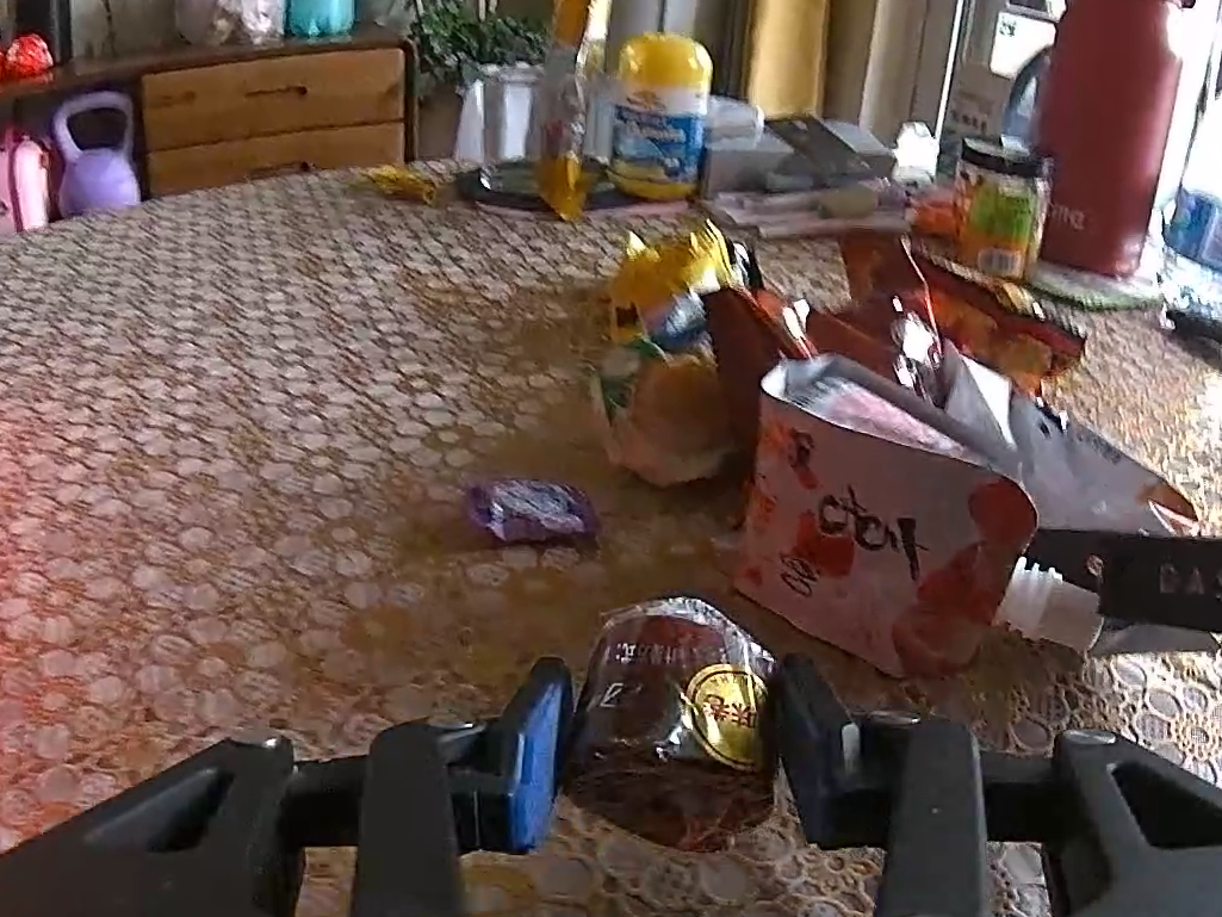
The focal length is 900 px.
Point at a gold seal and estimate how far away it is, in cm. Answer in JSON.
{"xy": [730, 717], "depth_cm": 12.6}
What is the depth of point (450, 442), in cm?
31.2
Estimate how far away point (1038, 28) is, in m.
1.60
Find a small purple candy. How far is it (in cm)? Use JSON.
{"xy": [528, 510], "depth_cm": 26.4}
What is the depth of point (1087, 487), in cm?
24.5
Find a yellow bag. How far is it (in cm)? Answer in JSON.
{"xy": [670, 270], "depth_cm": 36.3}
